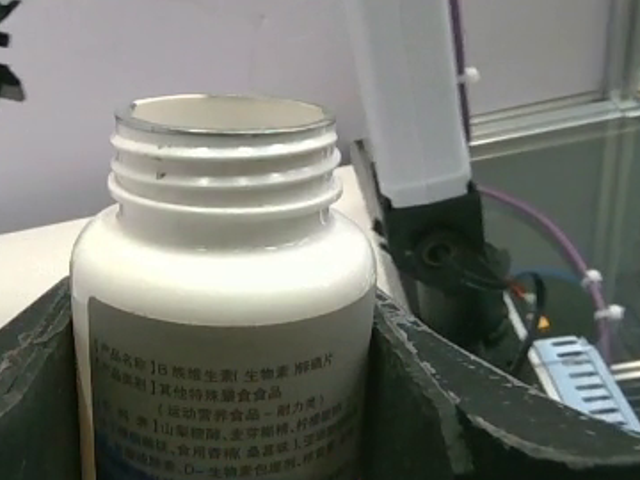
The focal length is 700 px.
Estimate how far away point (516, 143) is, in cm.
73.1
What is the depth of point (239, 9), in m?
0.71
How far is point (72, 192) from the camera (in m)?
0.83
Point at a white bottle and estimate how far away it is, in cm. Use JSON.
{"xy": [224, 285], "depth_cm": 9.6}
